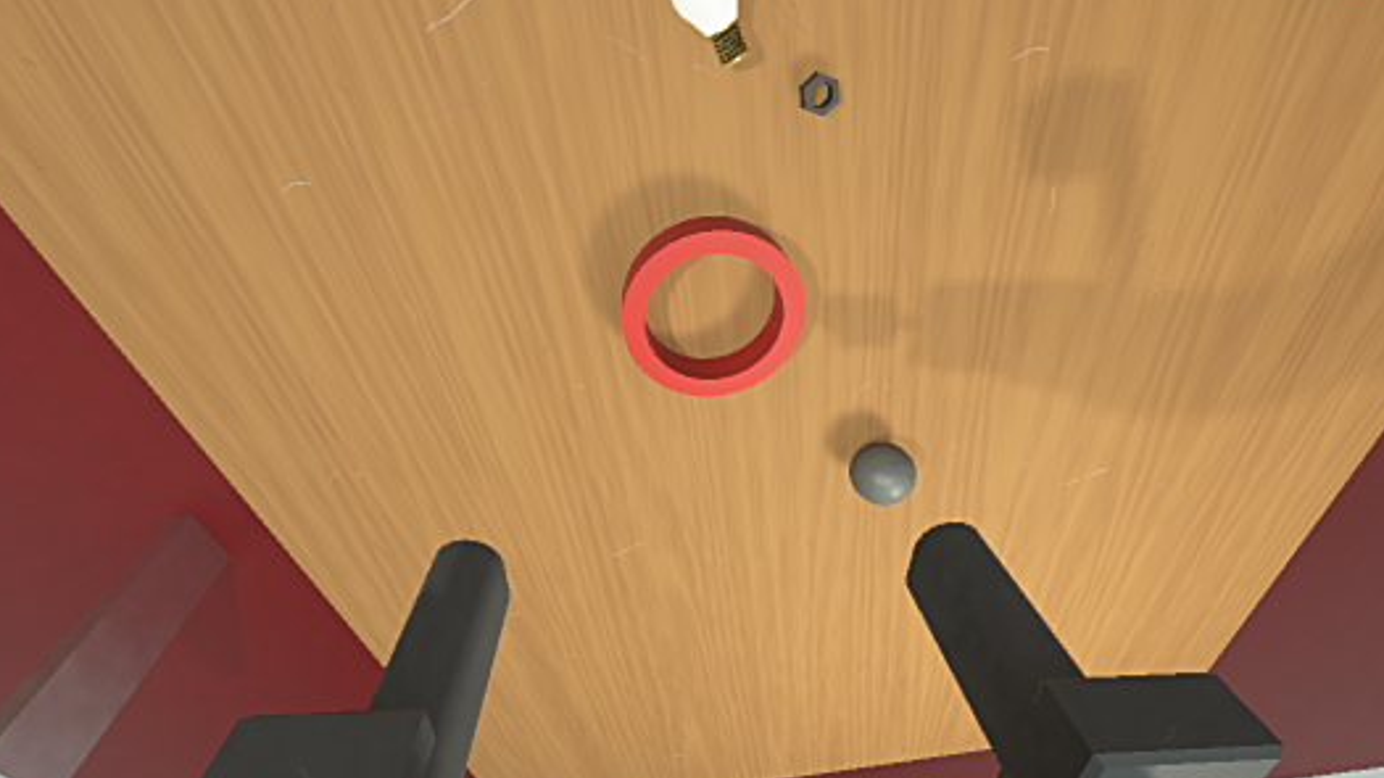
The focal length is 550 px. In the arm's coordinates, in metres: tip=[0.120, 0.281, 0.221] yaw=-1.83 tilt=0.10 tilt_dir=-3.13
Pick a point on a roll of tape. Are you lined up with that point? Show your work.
Roll of tape: pixel (742, 359)
Where the gripper would land: (656, 216)
Offset right in the picture ≈ 0.049 m
Offset up in the picture ≈ -0.082 m
Picture right, in the arm's axes = (cos(yaw), sin(yaw)) = (cos(-1.83), sin(-1.83)) = (-0.256, -0.967)
Picture up, in the arm's axes = (-sin(yaw), cos(yaw)) = (0.967, -0.256)
Move = offset right · picture right + offset up · picture up = 0.049 · (-0.256, -0.967) + (-0.082) · (0.967, -0.256) = (-0.092, -0.026) m
New position = tip + move = (0.120, 0.281) + (-0.092, -0.026) = (0.028, 0.255) m
Length of the move = √((-0.092)² + (-0.026)²) = 0.096 m
Lined up (within 0.02 m)? 0.096 ≥ 0.02, so no
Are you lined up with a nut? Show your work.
Nut: pixel (829, 101)
Where the gripper would land: (656, 216)
Offset right in the picture ≈ 0.082 m
Offset up in the picture ≈ 0.054 m
Picture right, in the arm's axes = (cos(yaw), sin(yaw)) = (cos(-1.83), sin(-1.83)) = (-0.256, -0.967)
Picture up, in the arm's axes = (-sin(yaw), cos(yaw)) = (0.967, -0.256)
Move = offset right · picture right + offset up · picture up = 0.082 · (-0.256, -0.967) + 0.054 · (0.967, -0.256) = (0.031, -0.093) m
New position = tip + move = (0.120, 0.281) + (0.031, -0.093) = (0.151, 0.188) m
Length of the move = √(0.031² + (-0.093)²) = 0.098 m
Lined up (within 0.02 m)? 0.098 ≥ 0.02, so no
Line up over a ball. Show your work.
Ball: pixel (881, 473)
Where the gripper would land: (656, 216)
Offset right in the picture ≈ 0.139 m
Offset up in the picture ≈ -0.159 m
Picture right, in the arm's axes = (cos(yaw), sin(yaw)) = (cos(-1.83), sin(-1.83)) = (-0.256, -0.967)
Picture up, in the arm's axes = (-sin(yaw), cos(yaw)) = (0.967, -0.256)
Move = offset right · picture right + offset up · picture up = 0.139 · (-0.256, -0.967) + (-0.159) · (0.967, -0.256) = (-0.189, -0.094) m
New position = tip + move = (0.120, 0.281) + (-0.189, -0.094) = (-0.069, 0.187) m
Length of the move = √((-0.189)² + (-0.094)²) = 0.211 m
Lined up to begin with (within 0.02 m)? 0.211 ≥ 0.02, so no
